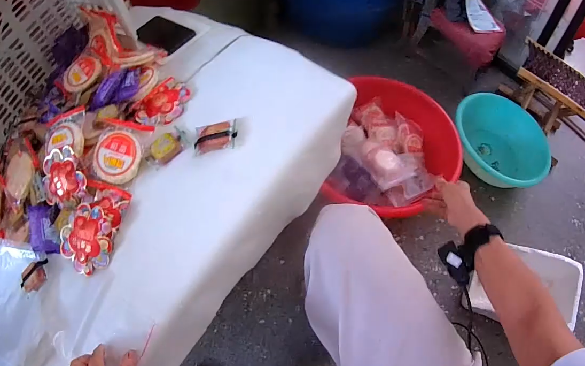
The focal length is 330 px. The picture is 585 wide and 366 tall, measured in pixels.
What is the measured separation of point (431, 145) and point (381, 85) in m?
0.25

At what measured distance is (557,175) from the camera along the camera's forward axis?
0.96 metres

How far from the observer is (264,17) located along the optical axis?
52.71 inches

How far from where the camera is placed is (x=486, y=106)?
994mm

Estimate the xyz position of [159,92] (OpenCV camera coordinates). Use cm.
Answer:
(-22.3, -15.5, 50.7)

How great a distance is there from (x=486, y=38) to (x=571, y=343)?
1.11 metres

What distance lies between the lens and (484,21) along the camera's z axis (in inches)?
37.81

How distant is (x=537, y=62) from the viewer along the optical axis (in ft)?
2.74

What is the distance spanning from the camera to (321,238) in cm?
45.8

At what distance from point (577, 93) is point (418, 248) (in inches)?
31.51

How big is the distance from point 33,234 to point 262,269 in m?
0.60

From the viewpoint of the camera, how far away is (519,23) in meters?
1.01

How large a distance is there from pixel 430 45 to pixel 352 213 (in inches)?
38.07

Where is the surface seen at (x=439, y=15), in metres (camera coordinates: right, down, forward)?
(0.507, -0.618, 0.993)

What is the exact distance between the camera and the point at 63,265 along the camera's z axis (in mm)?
386

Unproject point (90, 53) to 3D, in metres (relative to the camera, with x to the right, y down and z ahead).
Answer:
(-0.399, -0.263, 0.525)

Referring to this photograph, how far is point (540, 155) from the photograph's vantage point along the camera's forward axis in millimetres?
922

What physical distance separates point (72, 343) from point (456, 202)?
611 millimetres
